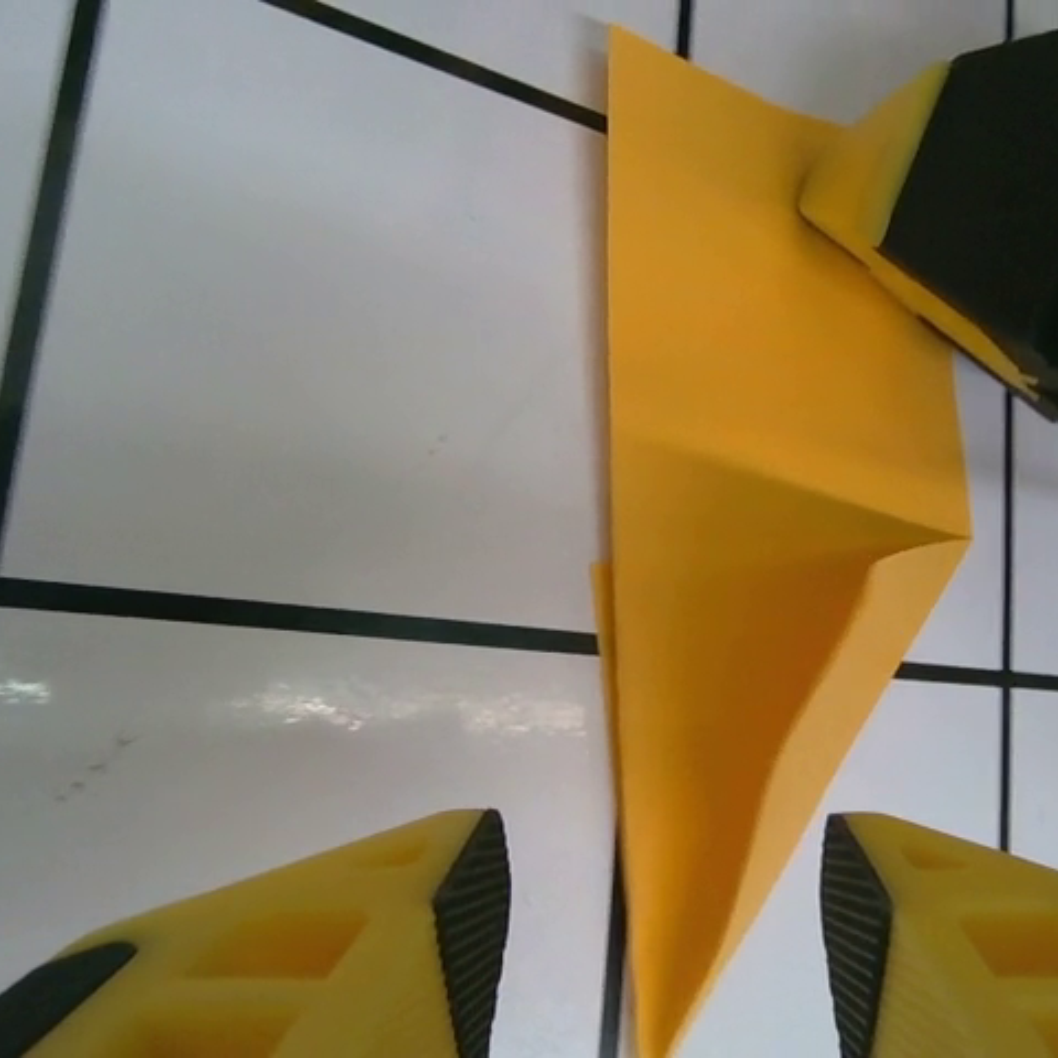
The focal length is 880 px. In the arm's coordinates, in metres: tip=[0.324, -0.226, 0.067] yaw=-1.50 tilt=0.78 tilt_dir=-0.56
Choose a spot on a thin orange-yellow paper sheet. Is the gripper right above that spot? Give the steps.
Thin orange-yellow paper sheet: pixel (792, 512)
Going straight down, the gripper lands at: (481, 784)
Gap right in the picture ≈ 0.064 m
Gap up in the picture ≈ 0.051 m
Picture right, in the arm's axes = (cos(yaw), sin(yaw)) = (cos(-1.50), sin(-1.50)) = (0.071, -0.997)
Picture up, in the arm's axes = (-sin(yaw), cos(yaw)) = (0.997, 0.071)
Move = gap right × picture right + gap up × picture up = 0.064 × (0.071, -0.997) + 0.051 × (0.997, 0.071) = (0.055, -0.060) m
Goal = tip + move = (0.324, -0.226) + (0.055, -0.060) = (0.379, -0.286) m
Distance to move = √(0.055² + (-0.060)²) = 0.081 m
Lined up (within 0.02 m)? 0.081 ≥ 0.02, so no
